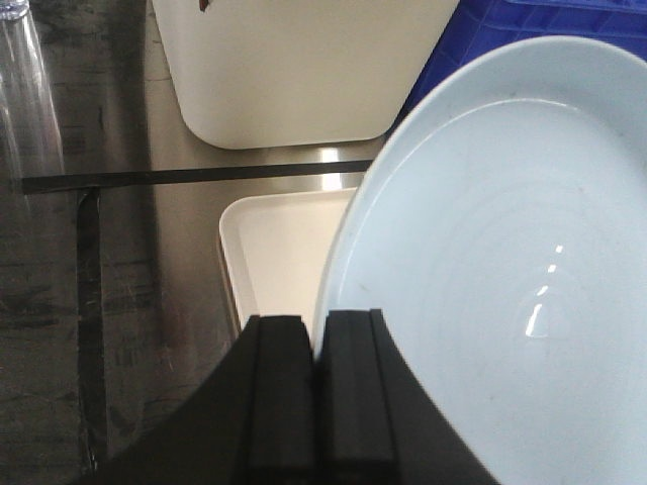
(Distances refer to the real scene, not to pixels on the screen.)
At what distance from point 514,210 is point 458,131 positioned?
0.033 meters

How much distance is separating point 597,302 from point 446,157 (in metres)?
0.078

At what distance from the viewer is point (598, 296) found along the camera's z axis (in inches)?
6.89

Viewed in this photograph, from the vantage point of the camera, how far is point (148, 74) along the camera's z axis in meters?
0.530

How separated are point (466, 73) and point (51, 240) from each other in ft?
1.164

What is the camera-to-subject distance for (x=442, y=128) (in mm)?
153

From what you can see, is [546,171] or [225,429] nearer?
[225,429]

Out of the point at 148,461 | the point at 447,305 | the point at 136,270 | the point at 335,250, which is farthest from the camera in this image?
the point at 136,270

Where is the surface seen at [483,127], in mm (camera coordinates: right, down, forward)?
(54, -30, 159)

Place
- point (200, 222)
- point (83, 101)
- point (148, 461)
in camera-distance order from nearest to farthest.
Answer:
point (148, 461) < point (200, 222) < point (83, 101)

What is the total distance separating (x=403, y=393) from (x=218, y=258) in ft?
1.104

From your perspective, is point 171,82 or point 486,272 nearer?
point 486,272

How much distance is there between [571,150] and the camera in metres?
0.173

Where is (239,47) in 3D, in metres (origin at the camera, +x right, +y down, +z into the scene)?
(-0.057, -0.132, 0.377)

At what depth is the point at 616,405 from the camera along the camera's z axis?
0.176m

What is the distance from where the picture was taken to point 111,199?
1.390 ft

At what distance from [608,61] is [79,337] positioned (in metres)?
0.343

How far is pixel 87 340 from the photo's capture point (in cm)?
34.7

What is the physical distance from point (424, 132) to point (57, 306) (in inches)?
12.33

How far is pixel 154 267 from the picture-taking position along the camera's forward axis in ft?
1.285

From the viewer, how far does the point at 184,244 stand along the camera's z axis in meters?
0.411

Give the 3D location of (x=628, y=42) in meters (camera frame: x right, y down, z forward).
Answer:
(0.325, -0.186, 0.519)

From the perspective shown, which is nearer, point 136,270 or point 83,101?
point 136,270
